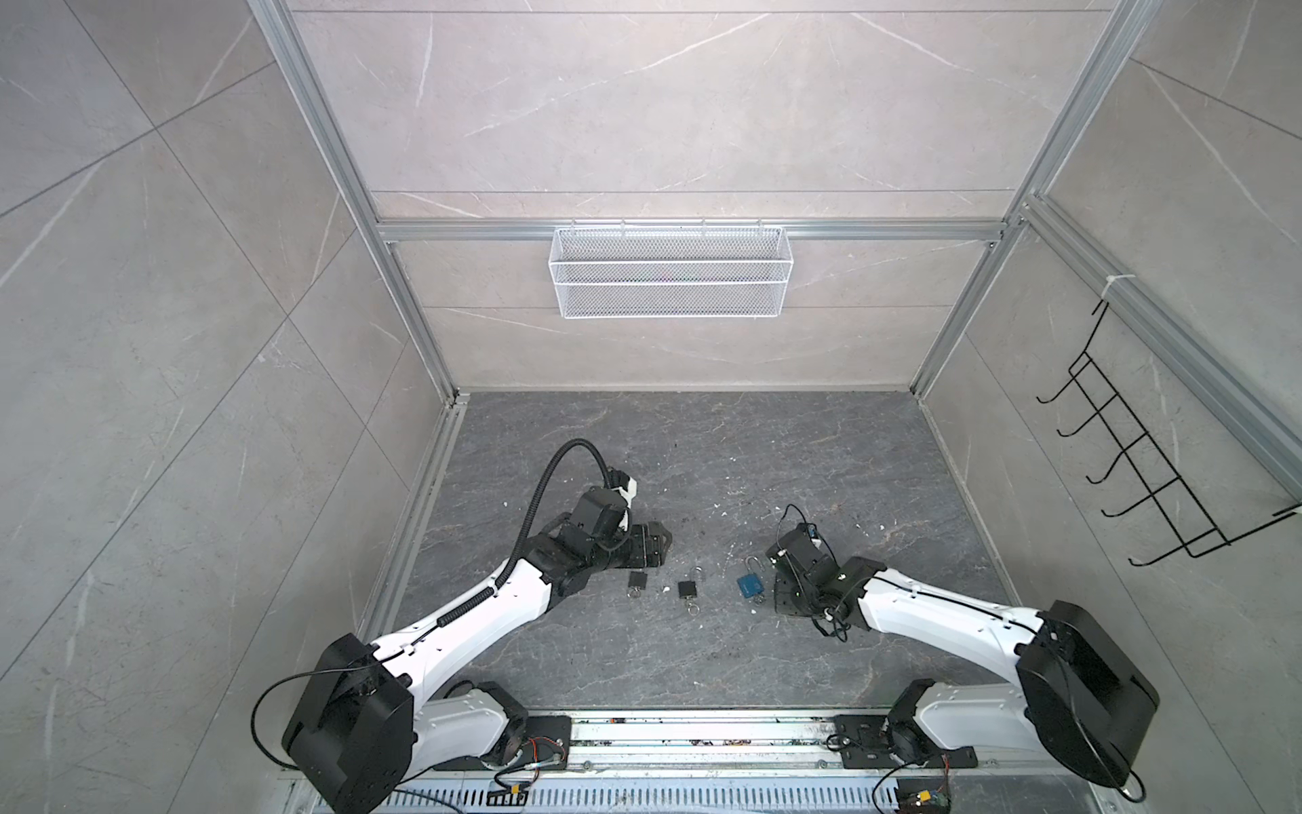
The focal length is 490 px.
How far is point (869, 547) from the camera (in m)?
0.965
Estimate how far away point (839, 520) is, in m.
1.005
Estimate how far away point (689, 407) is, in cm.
120.5
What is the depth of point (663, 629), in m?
0.863
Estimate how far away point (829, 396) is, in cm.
122.7
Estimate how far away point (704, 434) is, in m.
1.147
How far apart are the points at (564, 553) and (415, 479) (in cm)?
68.8
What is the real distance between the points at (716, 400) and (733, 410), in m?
0.050
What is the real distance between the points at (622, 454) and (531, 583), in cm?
57.7
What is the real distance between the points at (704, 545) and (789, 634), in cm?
22.0
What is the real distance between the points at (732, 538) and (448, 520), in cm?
57.4
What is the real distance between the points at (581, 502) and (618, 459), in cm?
46.7
